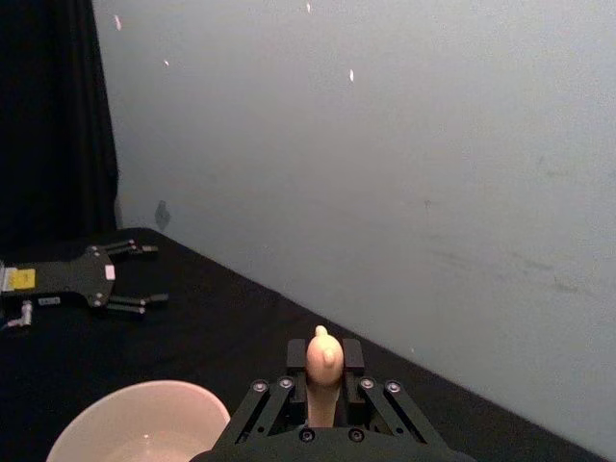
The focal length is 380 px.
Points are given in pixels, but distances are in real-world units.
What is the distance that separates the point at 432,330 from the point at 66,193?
0.915 m

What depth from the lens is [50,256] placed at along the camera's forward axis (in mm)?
747

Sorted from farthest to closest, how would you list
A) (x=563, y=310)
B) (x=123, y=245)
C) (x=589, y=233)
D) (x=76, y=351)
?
(x=76, y=351), (x=123, y=245), (x=563, y=310), (x=589, y=233)

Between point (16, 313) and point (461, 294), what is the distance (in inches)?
18.83

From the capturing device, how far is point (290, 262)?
639 millimetres

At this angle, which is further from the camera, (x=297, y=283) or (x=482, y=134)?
(x=297, y=283)

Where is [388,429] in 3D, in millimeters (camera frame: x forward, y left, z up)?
(114, -25, -60)

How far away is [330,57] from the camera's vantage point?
1.642ft

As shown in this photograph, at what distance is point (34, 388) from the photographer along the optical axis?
419 millimetres

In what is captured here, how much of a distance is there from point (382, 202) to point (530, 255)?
182mm

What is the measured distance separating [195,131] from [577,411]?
2.326 ft

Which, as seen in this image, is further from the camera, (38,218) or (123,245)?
(38,218)

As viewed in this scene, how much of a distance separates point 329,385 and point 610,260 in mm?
351

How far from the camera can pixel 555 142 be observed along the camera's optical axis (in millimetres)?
363

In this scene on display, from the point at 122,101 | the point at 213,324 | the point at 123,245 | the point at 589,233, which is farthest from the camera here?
the point at 122,101

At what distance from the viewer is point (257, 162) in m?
0.636

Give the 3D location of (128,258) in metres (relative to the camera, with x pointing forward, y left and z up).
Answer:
(0.450, 0.212, -0.032)

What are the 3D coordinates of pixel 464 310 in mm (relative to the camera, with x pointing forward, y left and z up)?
(461, -193, -97)

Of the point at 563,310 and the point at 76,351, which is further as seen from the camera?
the point at 76,351

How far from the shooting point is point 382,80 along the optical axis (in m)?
0.462

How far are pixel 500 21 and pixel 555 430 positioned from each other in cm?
44.3

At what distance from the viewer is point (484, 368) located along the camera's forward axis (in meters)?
0.460

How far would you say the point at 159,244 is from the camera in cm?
82.8
